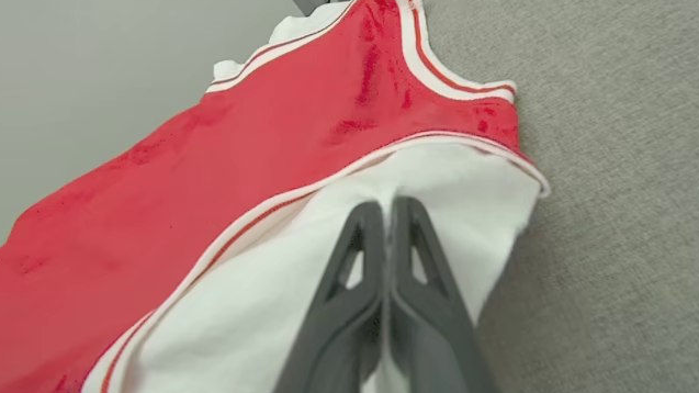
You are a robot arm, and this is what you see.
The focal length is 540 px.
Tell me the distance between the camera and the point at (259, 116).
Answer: 30.3 cm.
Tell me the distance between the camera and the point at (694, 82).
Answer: 18.8 cm.
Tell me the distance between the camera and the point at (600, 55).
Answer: 22.2 cm.
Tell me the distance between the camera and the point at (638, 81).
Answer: 20.3 cm.
